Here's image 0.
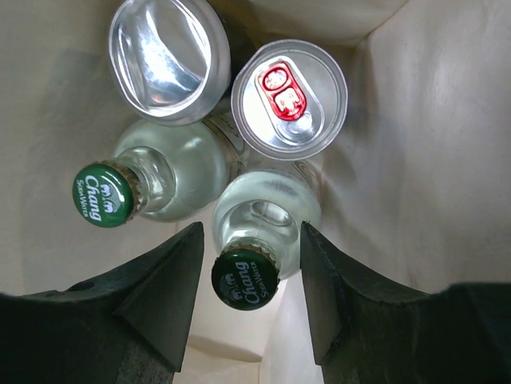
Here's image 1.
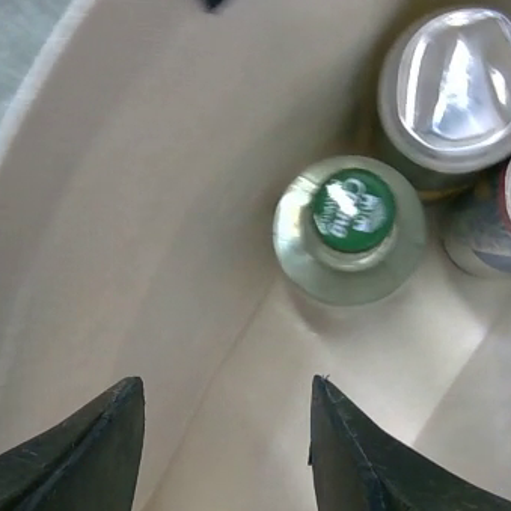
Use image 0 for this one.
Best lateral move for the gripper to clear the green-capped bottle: right.
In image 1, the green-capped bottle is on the right.
